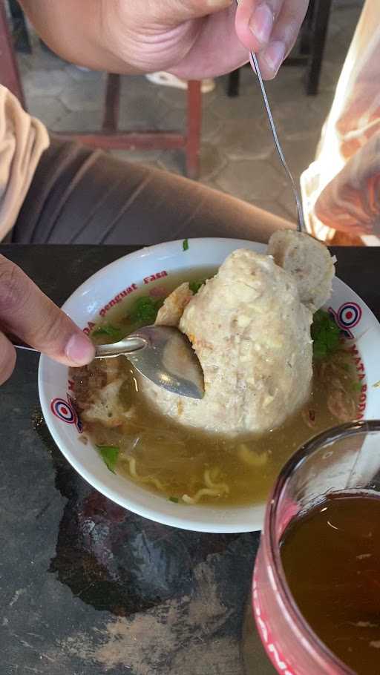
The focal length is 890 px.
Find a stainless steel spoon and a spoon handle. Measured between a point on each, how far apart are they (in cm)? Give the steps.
Stainless steel spoon: at (157, 358), depth ≈ 50.7 cm
Spoon handle: at (99, 348), depth ≈ 49.3 cm
Difference across the image ≈ 3.2 cm
Depth difference = 50.7 - 49.3 = 1.4 cm
Straight-line distance = √(difference across the image² + depth difference²) = √(3.2² + 1.4²) = 3.5 cm
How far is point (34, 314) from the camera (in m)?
0.450
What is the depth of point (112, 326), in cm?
55.6
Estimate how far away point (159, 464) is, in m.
0.503
